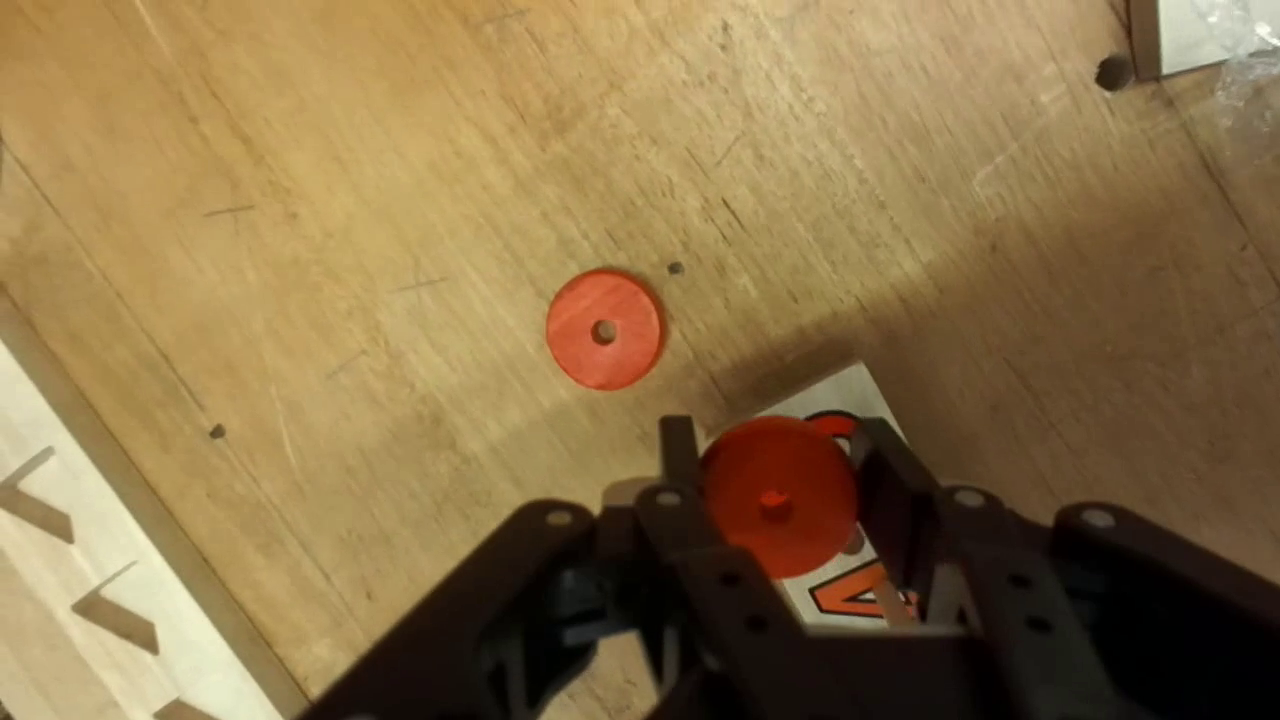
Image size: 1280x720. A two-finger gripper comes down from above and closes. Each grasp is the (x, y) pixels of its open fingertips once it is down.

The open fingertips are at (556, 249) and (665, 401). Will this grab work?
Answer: Yes

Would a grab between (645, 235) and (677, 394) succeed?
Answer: No

